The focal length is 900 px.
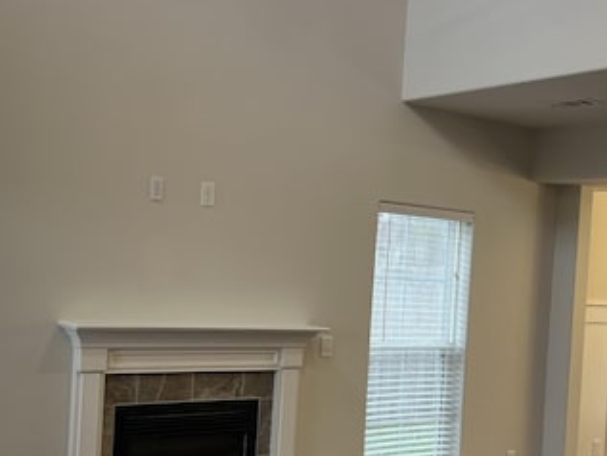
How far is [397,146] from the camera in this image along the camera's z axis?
5.45 m

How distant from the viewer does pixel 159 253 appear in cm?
446

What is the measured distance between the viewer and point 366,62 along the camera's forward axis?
17.3 ft

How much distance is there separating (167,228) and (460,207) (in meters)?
2.12

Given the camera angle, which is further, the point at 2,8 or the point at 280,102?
the point at 280,102

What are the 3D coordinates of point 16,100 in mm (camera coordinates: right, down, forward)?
(-1263, -555, 4027)

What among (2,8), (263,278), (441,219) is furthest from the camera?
(441,219)

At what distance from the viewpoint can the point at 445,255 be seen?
229 inches

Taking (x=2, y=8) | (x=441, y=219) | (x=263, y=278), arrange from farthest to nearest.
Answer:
1. (x=441, y=219)
2. (x=263, y=278)
3. (x=2, y=8)

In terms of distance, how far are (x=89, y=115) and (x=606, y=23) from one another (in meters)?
2.44

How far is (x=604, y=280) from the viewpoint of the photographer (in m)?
6.85

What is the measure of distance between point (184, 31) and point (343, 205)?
4.38 feet

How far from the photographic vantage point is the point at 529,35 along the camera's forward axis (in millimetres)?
4673

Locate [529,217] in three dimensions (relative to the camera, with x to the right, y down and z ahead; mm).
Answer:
(1537, -65, 6211)

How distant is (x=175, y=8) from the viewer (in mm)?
4529

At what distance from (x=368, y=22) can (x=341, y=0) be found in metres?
0.21

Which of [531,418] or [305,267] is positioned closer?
[305,267]

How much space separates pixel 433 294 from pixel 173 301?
6.35 ft

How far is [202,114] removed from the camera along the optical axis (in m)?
4.61

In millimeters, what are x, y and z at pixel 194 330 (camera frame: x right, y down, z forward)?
(-539, 507, 4430)

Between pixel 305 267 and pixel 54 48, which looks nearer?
pixel 54 48

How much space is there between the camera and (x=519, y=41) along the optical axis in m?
4.73

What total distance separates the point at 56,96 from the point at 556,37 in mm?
2406
